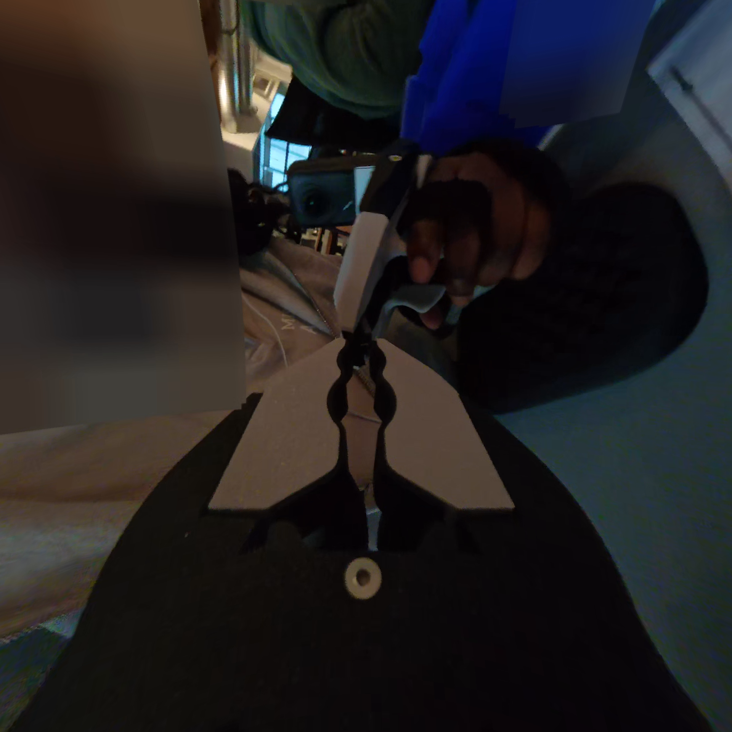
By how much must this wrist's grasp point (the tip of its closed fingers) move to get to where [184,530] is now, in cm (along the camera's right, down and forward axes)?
(-3.4, 4.2, -8.4)

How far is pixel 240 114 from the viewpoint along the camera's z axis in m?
4.71

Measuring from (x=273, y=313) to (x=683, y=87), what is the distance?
0.993 feet

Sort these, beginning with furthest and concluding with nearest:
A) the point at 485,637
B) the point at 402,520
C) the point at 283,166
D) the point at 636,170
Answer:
1. the point at 283,166
2. the point at 636,170
3. the point at 402,520
4. the point at 485,637

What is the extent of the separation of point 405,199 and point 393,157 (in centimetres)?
2.0

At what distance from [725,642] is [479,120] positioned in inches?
13.31

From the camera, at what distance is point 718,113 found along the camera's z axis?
155mm

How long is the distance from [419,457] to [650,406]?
0.16 m

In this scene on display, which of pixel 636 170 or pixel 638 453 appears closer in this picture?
pixel 638 453

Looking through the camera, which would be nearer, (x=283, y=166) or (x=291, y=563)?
(x=291, y=563)

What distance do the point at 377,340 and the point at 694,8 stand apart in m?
0.27

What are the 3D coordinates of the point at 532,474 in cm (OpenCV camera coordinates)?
(3.8, 2.5, 7.0)

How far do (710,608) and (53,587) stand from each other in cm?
30.7

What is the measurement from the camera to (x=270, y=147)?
4.59 metres

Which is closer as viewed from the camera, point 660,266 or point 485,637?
point 485,637

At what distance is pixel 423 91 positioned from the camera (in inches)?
15.31

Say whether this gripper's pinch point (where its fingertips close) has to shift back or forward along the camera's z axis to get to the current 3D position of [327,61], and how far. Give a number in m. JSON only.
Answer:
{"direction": "forward", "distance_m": 0.424}

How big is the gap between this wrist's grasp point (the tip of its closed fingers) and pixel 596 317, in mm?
140

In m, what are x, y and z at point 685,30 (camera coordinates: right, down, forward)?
(0.185, -0.195, 0.178)

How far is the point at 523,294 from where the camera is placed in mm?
235

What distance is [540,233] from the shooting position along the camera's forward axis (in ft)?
0.54

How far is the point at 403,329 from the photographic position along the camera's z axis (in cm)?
29.2

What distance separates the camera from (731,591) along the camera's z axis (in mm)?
119

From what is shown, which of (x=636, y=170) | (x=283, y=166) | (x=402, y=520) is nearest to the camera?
(x=402, y=520)

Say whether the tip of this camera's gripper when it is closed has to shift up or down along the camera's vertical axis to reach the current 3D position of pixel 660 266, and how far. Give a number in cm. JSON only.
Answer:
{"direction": "up", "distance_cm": 4.0}

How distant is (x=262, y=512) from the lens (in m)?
0.06

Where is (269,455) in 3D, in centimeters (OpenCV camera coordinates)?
(-2.3, 2.2, 7.5)
